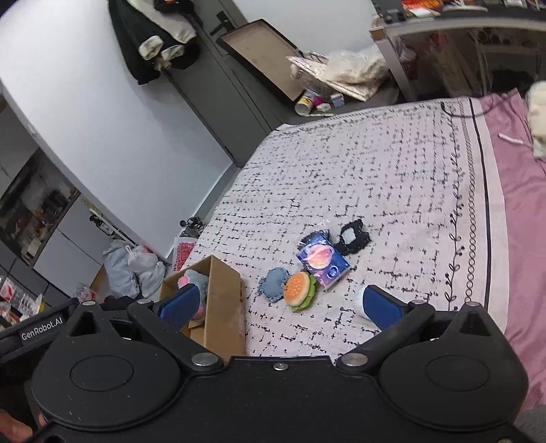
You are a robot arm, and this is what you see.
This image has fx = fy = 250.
Depth-wise, which is further back, point (185, 107) or point (465, 164)?
point (185, 107)
Estimate how far point (465, 164) lies from point (374, 226) in the physical scene. A rough figure will do.
approximately 0.22 meters
depth from camera for point (370, 56)
A rough figure will do.
approximately 0.73 meters
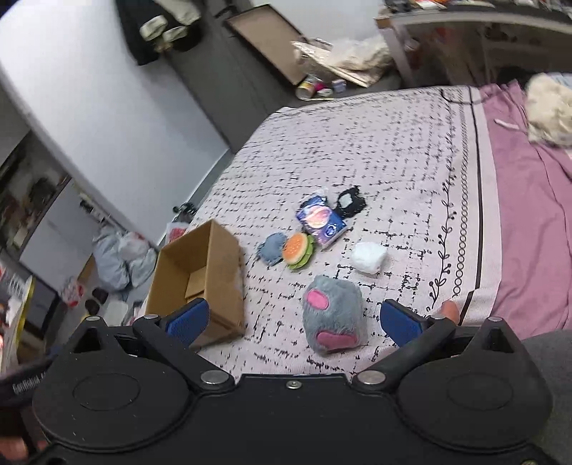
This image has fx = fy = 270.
Depth-wise, which is further back, point (162, 293) or point (497, 322)?
point (162, 293)
Estimate how far point (360, 104) lies from point (328, 115) in the physical scene. A rough figure will do.
approximately 0.10 meters
depth from camera for point (328, 115)
A rough figure will do.
approximately 0.70 meters
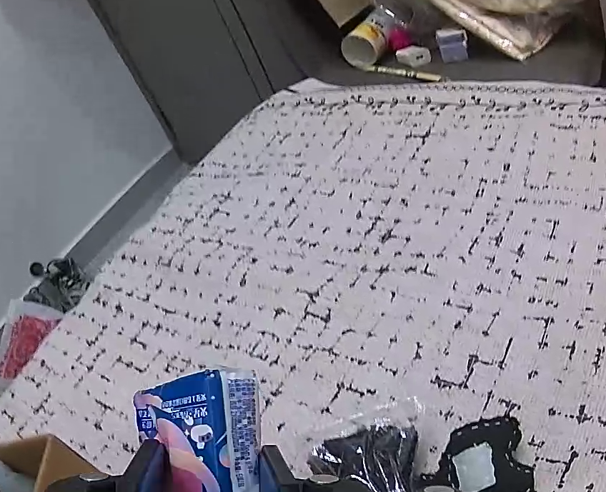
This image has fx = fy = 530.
Depth-wise, which is further back, point (122, 438) or point (183, 117)?
point (183, 117)
Estimate how far point (122, 438) lies from point (58, 376) in the physical scene. A rough figure will do.
approximately 0.12 meters
depth from camera for point (56, 92)
A rough figure will do.
approximately 1.40 meters
